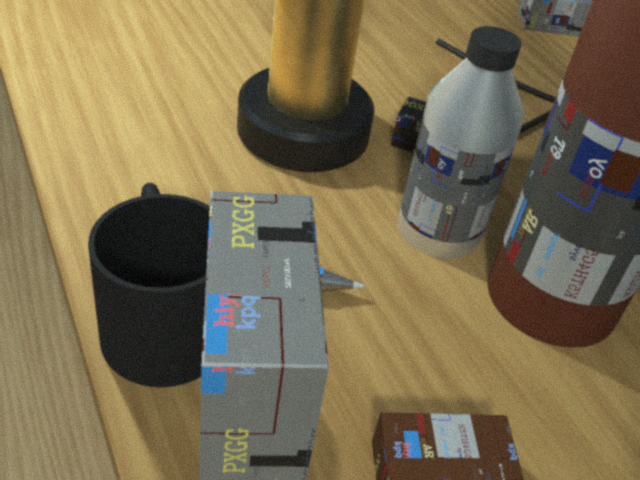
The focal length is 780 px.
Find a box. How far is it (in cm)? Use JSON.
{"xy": [261, 338], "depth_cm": 24.8}
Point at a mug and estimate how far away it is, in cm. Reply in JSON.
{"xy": [156, 256], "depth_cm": 46.0}
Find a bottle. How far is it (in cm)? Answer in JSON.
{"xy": [463, 148], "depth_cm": 47.3}
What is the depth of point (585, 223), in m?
0.425
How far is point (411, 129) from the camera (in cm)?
60.7
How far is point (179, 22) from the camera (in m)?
0.729
